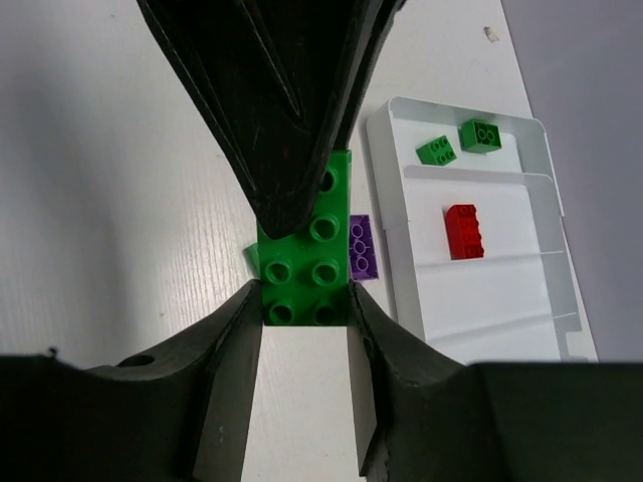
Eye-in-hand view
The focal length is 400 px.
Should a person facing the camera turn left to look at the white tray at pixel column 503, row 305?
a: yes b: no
a
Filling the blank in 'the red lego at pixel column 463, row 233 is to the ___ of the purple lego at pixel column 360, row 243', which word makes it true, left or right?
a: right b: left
a
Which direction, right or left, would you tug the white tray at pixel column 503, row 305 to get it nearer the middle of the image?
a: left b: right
a
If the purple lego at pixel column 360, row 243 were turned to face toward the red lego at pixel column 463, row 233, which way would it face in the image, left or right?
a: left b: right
b
